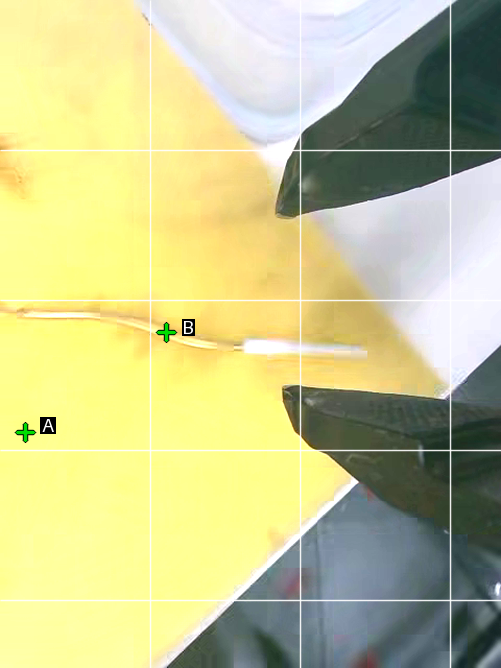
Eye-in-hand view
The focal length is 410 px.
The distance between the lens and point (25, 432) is 12.4 centimeters.
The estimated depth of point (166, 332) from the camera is 13.3 centimeters.
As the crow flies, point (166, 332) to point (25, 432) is 5.3 centimeters.
